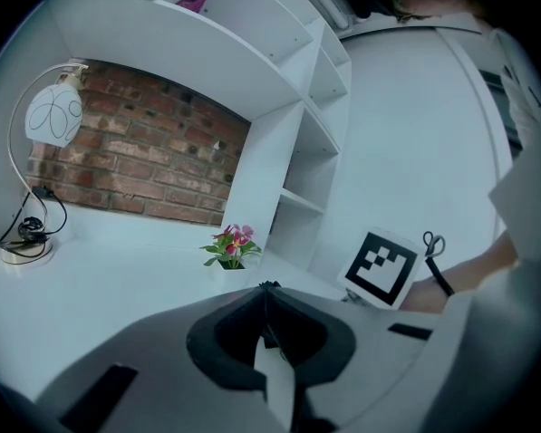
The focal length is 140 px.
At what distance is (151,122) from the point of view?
0.32 m

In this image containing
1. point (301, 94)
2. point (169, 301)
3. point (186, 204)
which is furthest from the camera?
point (186, 204)

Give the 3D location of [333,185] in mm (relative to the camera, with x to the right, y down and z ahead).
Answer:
(256, -128, 529)

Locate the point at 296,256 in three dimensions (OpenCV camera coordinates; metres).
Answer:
(0.117, 0.179, 0.589)

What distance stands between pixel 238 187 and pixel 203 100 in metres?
0.39

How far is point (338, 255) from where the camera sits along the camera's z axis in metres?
0.60

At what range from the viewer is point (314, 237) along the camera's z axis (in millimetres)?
544

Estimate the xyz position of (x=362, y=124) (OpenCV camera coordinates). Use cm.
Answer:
(51.3, -50.7, 59.5)

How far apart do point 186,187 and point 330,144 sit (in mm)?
574

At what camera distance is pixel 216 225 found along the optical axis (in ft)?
1.92

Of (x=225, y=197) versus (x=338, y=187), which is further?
(x=338, y=187)

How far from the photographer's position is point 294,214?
626 millimetres

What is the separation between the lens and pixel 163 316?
4.9 cm

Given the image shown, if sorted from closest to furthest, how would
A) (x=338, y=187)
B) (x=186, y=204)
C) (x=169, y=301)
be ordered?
(x=169, y=301) → (x=186, y=204) → (x=338, y=187)

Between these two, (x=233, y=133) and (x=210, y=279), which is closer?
(x=210, y=279)

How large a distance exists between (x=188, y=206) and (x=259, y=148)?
346 mm

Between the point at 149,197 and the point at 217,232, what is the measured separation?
0.28 meters

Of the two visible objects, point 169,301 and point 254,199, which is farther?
point 254,199

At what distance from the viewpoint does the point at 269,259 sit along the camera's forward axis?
21.98 inches

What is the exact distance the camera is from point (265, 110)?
1.312 feet

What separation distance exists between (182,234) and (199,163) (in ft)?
0.90

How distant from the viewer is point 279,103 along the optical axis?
35.0 centimetres

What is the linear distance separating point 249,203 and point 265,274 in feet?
0.76
